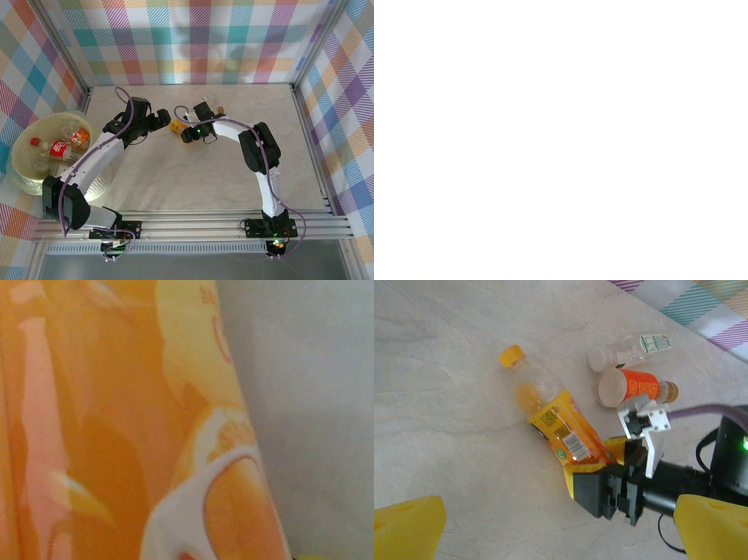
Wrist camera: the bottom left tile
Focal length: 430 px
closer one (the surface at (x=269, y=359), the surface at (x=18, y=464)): the surface at (x=18, y=464)
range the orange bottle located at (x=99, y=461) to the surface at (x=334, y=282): 76 mm
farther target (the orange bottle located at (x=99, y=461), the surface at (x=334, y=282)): the surface at (x=334, y=282)
